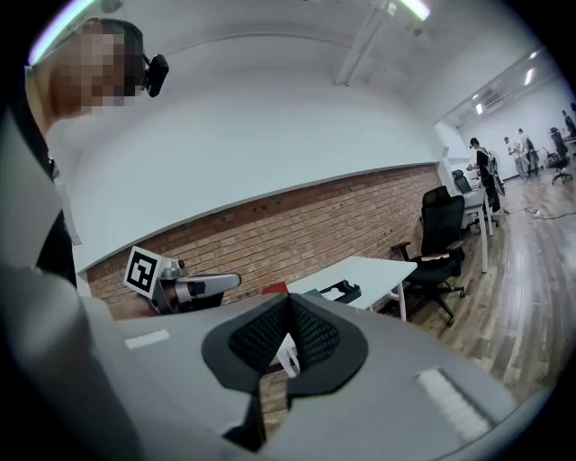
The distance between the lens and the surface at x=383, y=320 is 6 cm.
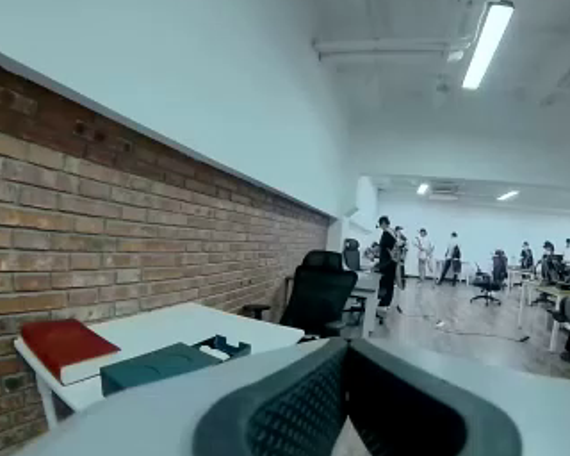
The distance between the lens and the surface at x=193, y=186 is 128 cm.
